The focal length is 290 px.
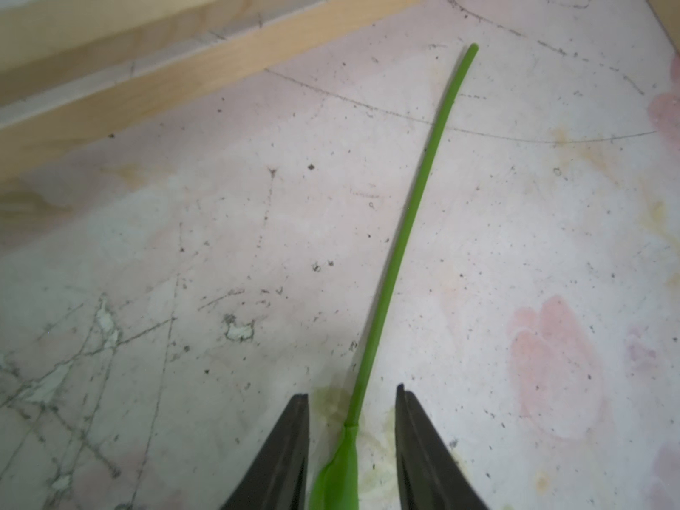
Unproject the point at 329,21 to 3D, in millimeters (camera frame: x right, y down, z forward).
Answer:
(-4, -92, 119)

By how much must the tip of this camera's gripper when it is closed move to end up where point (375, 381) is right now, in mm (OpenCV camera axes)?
(11, 2, 27)

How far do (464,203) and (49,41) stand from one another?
0.153 meters

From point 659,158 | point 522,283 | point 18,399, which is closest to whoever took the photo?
point 18,399

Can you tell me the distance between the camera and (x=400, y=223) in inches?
5.24

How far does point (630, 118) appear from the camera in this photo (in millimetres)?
167

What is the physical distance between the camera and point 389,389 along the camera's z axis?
0.408 ft

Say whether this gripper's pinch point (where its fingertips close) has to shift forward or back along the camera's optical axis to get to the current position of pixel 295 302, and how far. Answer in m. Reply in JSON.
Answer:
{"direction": "forward", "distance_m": 0.025}

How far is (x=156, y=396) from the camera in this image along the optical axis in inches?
4.31

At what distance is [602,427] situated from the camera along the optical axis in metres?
0.141

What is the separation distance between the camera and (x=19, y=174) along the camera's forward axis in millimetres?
107

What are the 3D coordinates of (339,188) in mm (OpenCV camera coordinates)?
(0, -29, 130)

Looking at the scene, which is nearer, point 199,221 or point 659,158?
point 199,221

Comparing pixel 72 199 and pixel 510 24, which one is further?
pixel 510 24

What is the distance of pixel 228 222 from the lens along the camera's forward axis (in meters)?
0.120

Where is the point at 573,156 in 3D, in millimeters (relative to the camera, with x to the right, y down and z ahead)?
(134, -53, 156)

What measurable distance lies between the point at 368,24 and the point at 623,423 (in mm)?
228

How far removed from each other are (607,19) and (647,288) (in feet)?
0.527

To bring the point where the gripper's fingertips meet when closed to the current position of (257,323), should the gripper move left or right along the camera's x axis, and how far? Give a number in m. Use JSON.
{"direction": "left", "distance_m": 0.038}

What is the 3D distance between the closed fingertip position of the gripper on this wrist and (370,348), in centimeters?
3.1

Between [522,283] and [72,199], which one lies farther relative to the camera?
[522,283]

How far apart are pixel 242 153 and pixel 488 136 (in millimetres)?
124

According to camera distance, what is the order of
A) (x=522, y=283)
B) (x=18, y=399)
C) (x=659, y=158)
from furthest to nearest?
(x=659, y=158) > (x=522, y=283) > (x=18, y=399)

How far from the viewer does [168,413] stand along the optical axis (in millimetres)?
109

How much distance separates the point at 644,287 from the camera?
6.12 inches

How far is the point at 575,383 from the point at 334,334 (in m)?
0.127

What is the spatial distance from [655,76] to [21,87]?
0.314 meters
